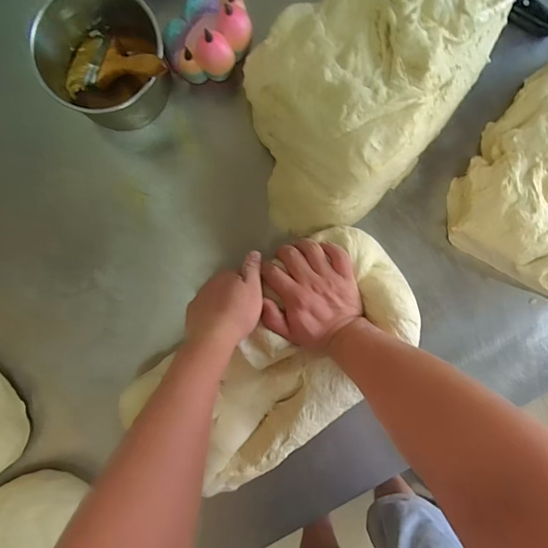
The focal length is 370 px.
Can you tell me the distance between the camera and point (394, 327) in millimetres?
464

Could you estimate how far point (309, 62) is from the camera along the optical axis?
45.6 centimetres

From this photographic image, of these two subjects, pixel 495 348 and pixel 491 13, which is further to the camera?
pixel 495 348

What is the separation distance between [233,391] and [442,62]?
0.488m

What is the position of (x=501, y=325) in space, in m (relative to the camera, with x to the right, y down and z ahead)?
(0.344, 0.079, 0.564)

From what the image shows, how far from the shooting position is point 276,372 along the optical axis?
49.7 cm

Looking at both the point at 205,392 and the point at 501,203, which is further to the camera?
the point at 501,203

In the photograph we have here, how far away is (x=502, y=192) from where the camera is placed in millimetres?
479

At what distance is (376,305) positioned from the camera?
1.557 ft

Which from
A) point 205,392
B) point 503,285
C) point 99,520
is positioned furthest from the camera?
point 503,285

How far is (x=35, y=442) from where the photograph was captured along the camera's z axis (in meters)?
0.577

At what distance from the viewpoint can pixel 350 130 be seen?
0.455 m

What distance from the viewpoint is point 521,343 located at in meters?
0.567

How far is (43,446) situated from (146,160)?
0.460 meters

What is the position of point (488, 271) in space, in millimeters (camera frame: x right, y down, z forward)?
(322, -3, 559)

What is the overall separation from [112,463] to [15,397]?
1.170 feet

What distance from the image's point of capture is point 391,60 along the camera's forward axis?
0.454 meters

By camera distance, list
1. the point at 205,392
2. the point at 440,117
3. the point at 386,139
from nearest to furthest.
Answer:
the point at 205,392, the point at 386,139, the point at 440,117

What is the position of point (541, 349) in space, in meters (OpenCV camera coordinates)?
(0.409, 0.115, 0.568)

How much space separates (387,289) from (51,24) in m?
0.516

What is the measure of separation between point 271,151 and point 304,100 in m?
0.087

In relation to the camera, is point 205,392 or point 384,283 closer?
point 205,392

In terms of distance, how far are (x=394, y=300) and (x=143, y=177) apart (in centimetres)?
40.2
